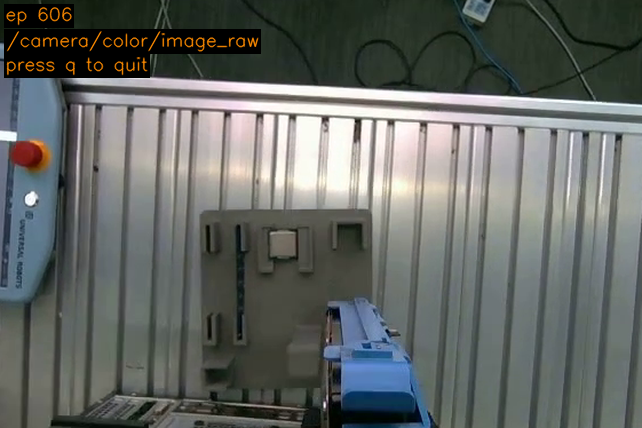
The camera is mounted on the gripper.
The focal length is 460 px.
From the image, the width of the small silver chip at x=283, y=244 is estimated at 34 mm.
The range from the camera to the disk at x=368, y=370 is 115 mm.
